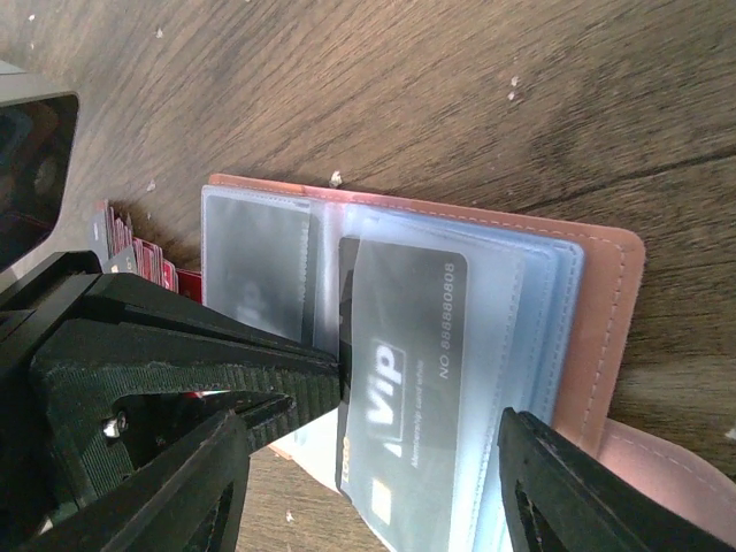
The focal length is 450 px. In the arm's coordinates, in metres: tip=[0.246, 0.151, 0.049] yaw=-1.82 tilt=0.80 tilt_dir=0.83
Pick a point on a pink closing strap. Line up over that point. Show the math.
Pink closing strap: pixel (662, 470)
Going straight down, the gripper lands at: (438, 405)
Error right in the picture: about 0.047 m
Error up in the picture: about -0.005 m
Picture right, in the arm's axes = (cos(yaw), sin(yaw)) = (cos(-1.82), sin(-1.82)) = (-0.247, -0.969)
Picture up, in the arm's axes = (-sin(yaw), cos(yaw)) = (0.969, -0.247)
Move = error right * picture right + error up * picture up = 0.047 * (-0.247, -0.969) + (-0.005) * (0.969, -0.247) = (-0.016, -0.044) m
Goal = tip + move = (0.246, 0.151) + (-0.016, -0.044) = (0.230, 0.107) m
Length of the move = sqrt((-0.016)^2 + (-0.044)^2) = 0.047 m
Lined up before moving (within 0.02 m)? 0.047 >= 0.02, so no
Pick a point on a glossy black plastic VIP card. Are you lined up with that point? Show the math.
Glossy black plastic VIP card: pixel (403, 299)
Going straight down, the gripper lands at: (438, 405)
Error right in the picture: about -0.012 m
Error up in the picture: about 0.026 m
Picture right, in the arm's axes = (cos(yaw), sin(yaw)) = (cos(-1.82), sin(-1.82)) = (-0.247, -0.969)
Picture up, in the arm's axes = (-sin(yaw), cos(yaw)) = (0.969, -0.247)
Move = error right * picture right + error up * picture up = -0.012 * (-0.247, -0.969) + 0.026 * (0.969, -0.247) = (0.028, 0.005) m
Goal = tip + move = (0.246, 0.151) + (0.028, 0.005) = (0.274, 0.156) m
Length of the move = sqrt(0.028^2 + 0.005^2) = 0.028 m
Lined up (within 0.02 m)? 0.028 >= 0.02, so no
